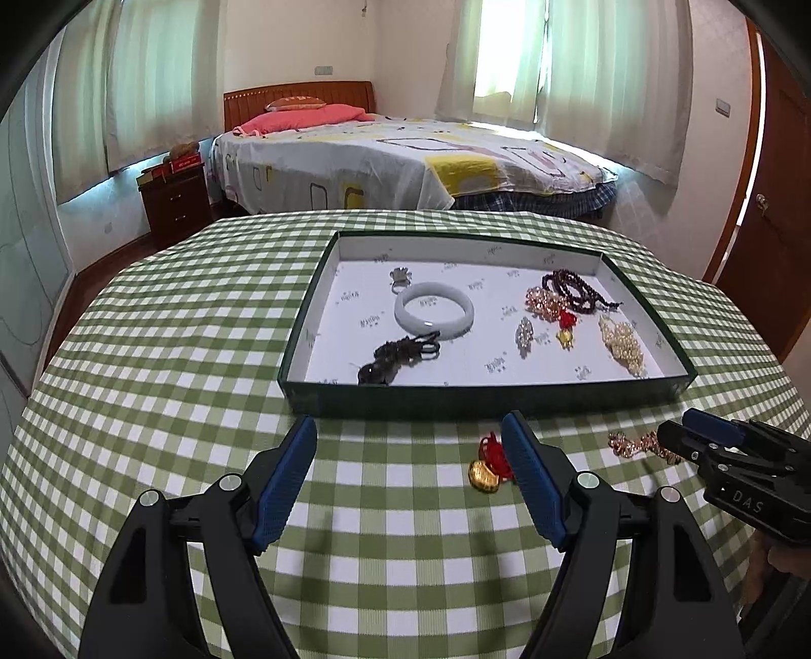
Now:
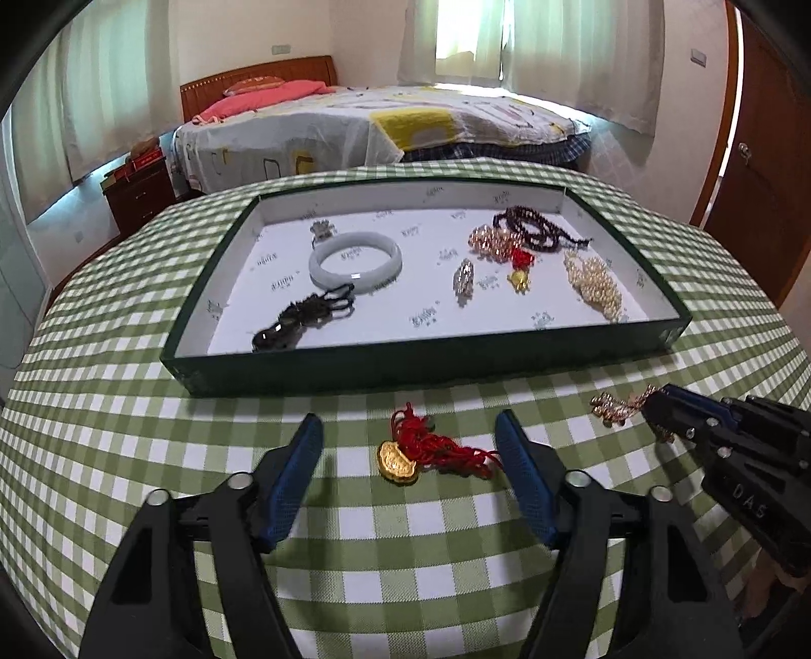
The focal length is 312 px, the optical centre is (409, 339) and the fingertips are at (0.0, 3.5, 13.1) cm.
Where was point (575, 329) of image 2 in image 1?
[608, 383]
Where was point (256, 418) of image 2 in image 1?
[363, 439]
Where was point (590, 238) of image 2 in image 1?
[620, 301]
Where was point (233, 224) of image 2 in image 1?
[315, 257]
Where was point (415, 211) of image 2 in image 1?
[477, 265]
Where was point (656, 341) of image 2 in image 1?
[668, 392]
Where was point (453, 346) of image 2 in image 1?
[522, 392]
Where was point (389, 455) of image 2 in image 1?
[479, 470]
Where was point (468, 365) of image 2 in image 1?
[531, 407]
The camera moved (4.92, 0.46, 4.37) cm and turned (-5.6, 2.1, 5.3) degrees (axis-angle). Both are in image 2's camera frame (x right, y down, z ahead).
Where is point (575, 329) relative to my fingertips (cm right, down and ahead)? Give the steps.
Match in image 1: (608, 383)
Lens distortion: too large to triangulate
Estimated depth ≈ 13.8 cm
Right of the camera ≈ 8.2 cm
Down from the camera ≈ -0.5 cm
From the fingertips = (right, down, depth) - fingertips = (8.2, -0.5, 13.8) - (0.0, 3.5, 13.1) = (8.2, -4.0, 0.7) cm
If I closed now, would that point be between the fingertips? no
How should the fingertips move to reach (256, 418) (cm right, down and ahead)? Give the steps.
Match in image 1: (363, 439)
Lens distortion: too large to triangulate
Estimated depth ≈ 14.4 cm
Right of the camera ≈ -8.0 cm
Down from the camera ≈ 4.1 cm
From the fingertips = (right, down, depth) - fingertips = (-8.0, 4.1, 14.4) - (0.0, 3.5, 13.1) = (-8.0, 0.6, 1.3) cm
If I closed now, would that point be between the fingertips? no
